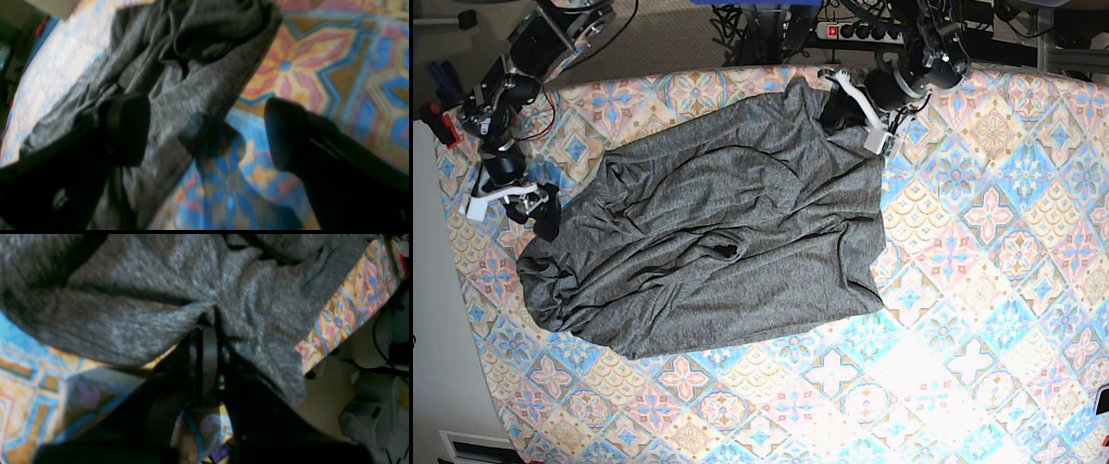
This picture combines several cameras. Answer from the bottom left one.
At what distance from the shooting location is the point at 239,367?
8.0 centimetres

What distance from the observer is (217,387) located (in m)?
0.093
